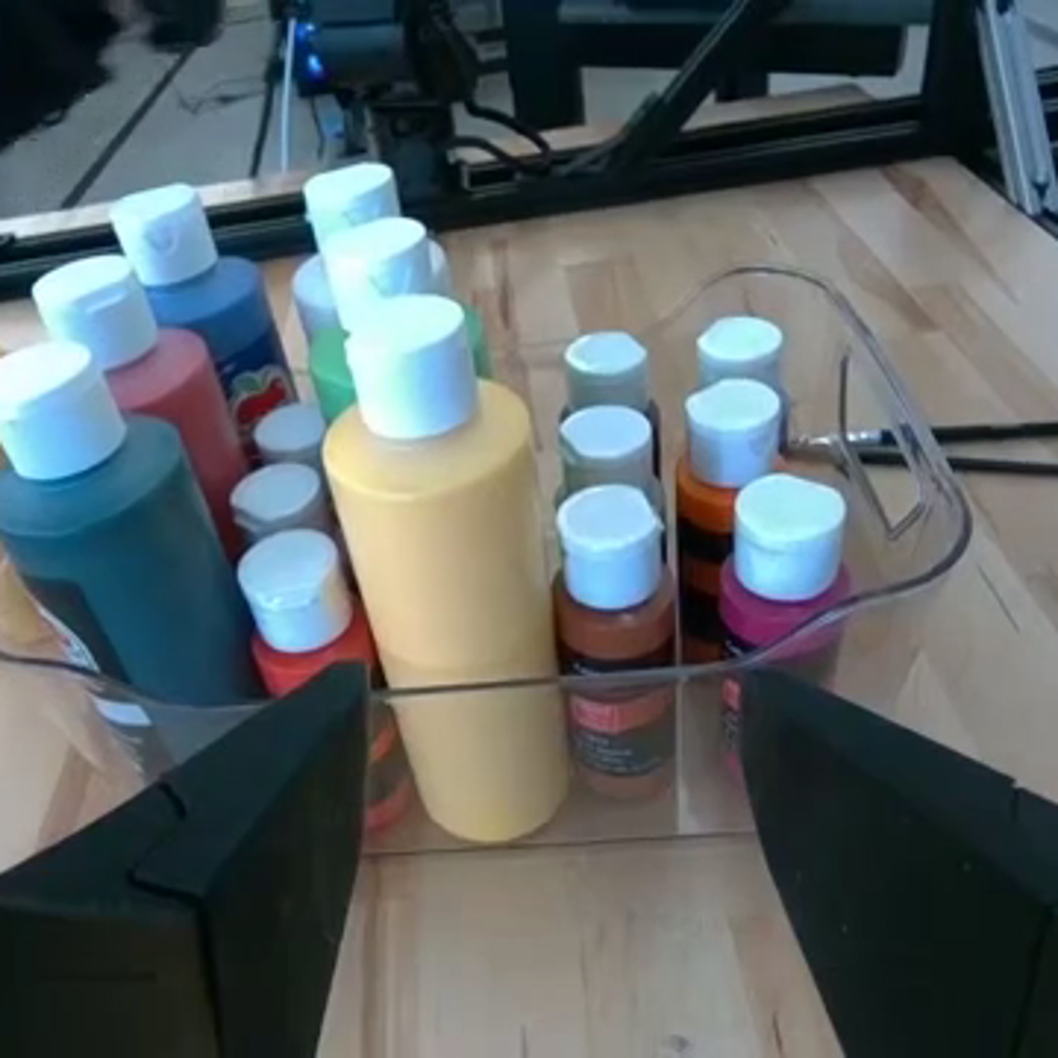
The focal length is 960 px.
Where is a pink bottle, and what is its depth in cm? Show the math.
Location: (92, 298)
Endpoints: (67, 264), (240, 480)
Apparent size = sqrt((240 - 67)**2 + (480 - 264)**2) = 277 px
Real size ~ 7.5 cm
Depth = focal length * real size / apparent size = 960 * 7.5 / 277 = 26.0 cm
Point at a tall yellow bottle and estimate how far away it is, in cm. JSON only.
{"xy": [433, 471], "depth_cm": 20.6}
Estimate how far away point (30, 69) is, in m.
0.346
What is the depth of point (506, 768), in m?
0.263
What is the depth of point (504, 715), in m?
0.243
